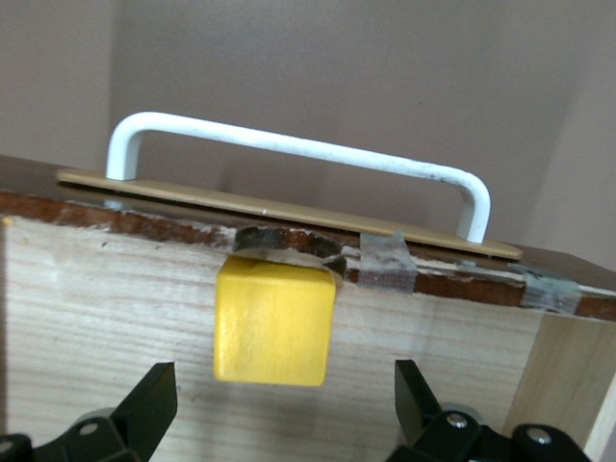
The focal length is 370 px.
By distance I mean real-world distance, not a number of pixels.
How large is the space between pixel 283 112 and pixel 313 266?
6.58 inches

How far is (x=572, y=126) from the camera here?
0.29 metres

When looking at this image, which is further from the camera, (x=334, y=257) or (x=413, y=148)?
(x=413, y=148)

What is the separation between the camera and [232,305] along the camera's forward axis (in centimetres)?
14.8

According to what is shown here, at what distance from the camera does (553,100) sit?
0.29 m

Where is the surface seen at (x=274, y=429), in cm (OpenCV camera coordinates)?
(-2.2, 12.0, 22.4)

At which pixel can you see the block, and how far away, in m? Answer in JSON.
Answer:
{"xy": [273, 320], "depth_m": 0.150}

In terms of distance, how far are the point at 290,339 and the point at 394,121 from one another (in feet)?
0.66

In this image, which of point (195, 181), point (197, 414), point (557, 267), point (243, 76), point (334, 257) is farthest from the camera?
point (195, 181)

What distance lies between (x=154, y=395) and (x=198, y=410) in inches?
4.07

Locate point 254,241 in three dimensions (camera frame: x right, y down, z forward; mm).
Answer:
(-21, 3, 138)

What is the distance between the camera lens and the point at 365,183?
30.1 centimetres

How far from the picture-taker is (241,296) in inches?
5.79

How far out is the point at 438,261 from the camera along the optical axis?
13.7 cm

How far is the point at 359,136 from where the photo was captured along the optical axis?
11.41 inches

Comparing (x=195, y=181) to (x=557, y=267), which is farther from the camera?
(x=195, y=181)

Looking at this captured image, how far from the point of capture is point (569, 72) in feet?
0.92

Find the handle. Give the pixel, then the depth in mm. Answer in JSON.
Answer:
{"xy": [300, 148], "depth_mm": 150}

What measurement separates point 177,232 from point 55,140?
0.23 metres
